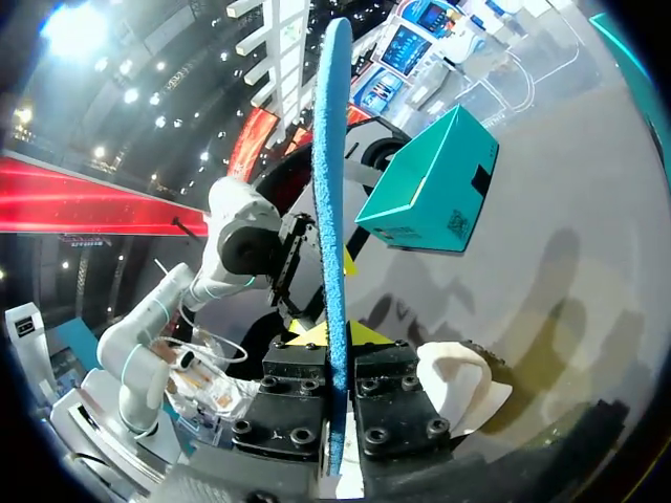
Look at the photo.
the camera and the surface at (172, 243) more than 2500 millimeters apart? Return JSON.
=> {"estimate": true}
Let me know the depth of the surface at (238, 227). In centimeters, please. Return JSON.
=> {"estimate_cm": 23.9}
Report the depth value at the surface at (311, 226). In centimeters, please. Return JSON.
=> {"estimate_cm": 25.3}
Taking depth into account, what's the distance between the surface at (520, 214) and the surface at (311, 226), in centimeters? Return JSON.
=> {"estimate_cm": 32.5}
